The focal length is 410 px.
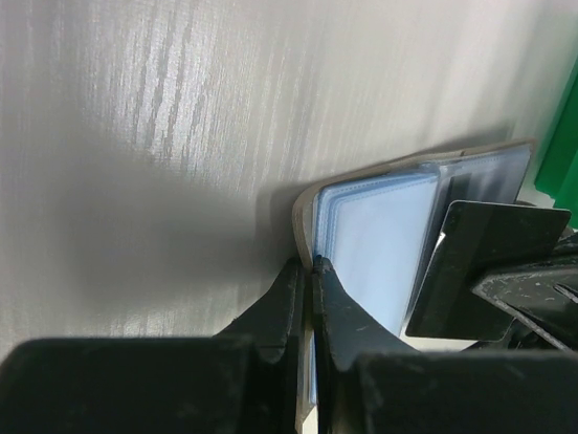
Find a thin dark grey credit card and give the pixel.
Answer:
(478,267)

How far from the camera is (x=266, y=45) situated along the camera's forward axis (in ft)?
0.34

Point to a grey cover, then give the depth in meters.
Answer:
[304, 221], 0.133 meters

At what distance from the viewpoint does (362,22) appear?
0.12 m

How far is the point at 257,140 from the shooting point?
11.5cm

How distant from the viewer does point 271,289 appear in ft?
0.36

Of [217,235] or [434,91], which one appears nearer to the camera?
[217,235]

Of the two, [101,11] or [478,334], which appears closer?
[101,11]

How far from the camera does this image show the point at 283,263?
0.475ft

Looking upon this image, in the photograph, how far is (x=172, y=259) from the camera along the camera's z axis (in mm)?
114

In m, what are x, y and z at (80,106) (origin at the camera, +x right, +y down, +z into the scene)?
(-0.042, -0.022, 0.084)

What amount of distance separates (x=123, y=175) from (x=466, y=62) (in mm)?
141

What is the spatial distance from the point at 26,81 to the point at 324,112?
78 millimetres

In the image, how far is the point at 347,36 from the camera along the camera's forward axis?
119mm

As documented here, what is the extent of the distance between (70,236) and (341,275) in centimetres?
9.4

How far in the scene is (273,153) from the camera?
0.12 m

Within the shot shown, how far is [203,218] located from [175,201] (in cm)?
1.1

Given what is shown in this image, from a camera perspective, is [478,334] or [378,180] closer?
[378,180]

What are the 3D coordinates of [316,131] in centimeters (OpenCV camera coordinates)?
(0.9, -2.7, 12.8)
